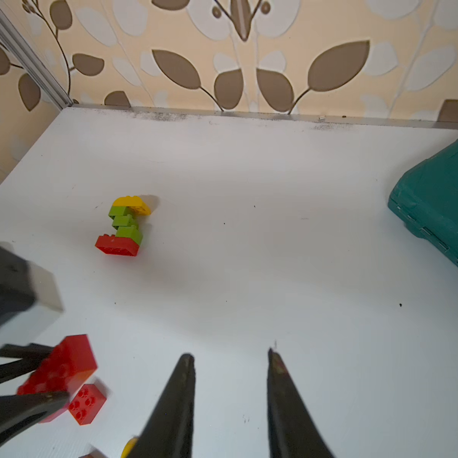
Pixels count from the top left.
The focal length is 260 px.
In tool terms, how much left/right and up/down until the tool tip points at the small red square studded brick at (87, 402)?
18.7 centimeters to the left and 26.0 centimeters down
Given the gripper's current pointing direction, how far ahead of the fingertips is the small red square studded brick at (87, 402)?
14.3 centimeters
